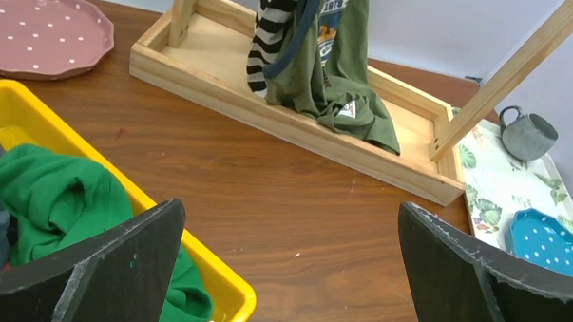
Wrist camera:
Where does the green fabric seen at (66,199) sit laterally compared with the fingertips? 8.1 inches left.
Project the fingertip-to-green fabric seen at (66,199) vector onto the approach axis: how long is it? 4.0 inches.
